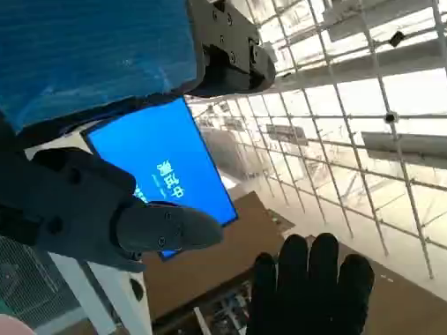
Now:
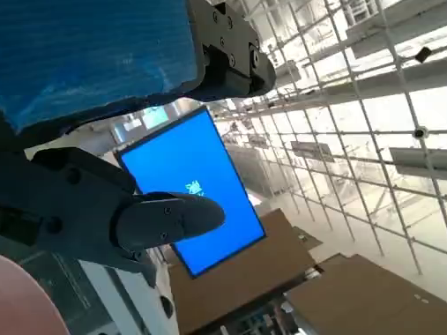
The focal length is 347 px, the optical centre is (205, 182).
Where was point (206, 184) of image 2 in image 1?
[178, 166]
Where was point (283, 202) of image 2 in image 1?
[257, 185]
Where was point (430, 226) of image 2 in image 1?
[397, 208]
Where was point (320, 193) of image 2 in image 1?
[294, 176]
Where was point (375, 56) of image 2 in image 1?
[350, 40]
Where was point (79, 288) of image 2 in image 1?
[46, 273]
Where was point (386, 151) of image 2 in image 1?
[358, 135]
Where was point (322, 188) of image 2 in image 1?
[296, 171]
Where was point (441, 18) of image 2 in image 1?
[414, 3]
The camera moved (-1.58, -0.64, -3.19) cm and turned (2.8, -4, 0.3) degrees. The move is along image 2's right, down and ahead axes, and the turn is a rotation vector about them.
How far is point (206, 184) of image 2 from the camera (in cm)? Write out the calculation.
In image 1: (178, 166)
Lens distortion: small
Corrected for the turn = (178, 166) rotated by (-2.8, 4, -0.3) degrees = (202, 183)
Disparity in x = 202 - 206 = -4 px, too small to triangulate
Depth: about 124.3 cm
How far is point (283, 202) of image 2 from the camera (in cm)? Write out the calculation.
In image 1: (257, 185)
Lens distortion: small
Corrected for the turn = (257, 185) rotated by (-2.8, 4, -0.3) degrees = (282, 202)
Disparity in x = 282 - 283 = -1 px, too small to triangulate
Depth: about 568.6 cm
